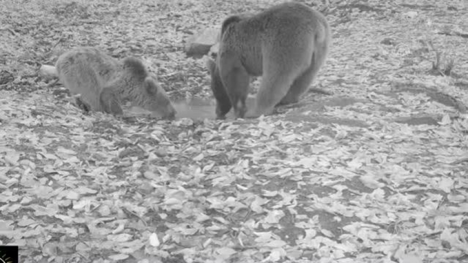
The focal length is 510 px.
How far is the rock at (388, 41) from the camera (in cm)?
1173.4
